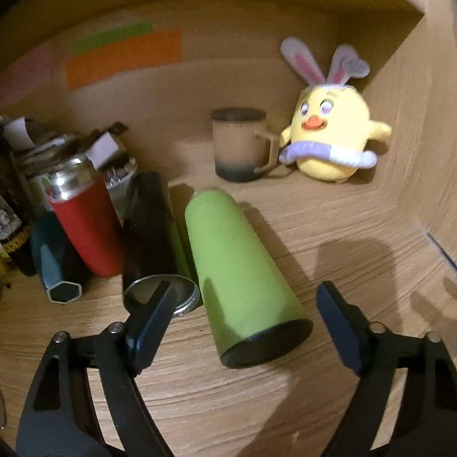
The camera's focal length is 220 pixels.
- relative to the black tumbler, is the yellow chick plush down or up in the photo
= up
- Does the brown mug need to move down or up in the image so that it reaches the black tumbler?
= down
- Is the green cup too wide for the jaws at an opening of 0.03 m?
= Yes.
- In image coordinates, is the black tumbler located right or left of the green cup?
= left
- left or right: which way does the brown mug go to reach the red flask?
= left
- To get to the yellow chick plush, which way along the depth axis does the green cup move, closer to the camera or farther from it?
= farther
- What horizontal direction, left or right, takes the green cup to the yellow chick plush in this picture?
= right
